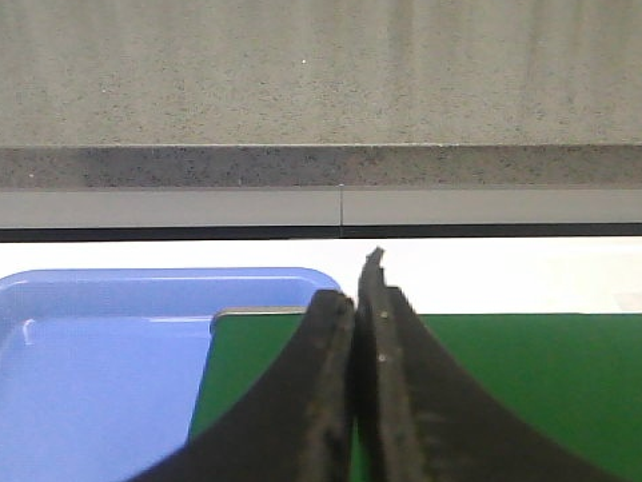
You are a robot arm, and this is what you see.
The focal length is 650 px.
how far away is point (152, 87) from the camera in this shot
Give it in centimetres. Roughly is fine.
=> Point (152, 87) sits about 63 centimetres away.
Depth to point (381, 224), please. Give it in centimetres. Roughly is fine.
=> 59 centimetres or so.
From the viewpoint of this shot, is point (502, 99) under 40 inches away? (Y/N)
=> Y
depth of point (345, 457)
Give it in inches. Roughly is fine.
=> Around 3 inches.
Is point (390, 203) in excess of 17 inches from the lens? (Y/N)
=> Y
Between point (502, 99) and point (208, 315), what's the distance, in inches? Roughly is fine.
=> Estimated: 13 inches.
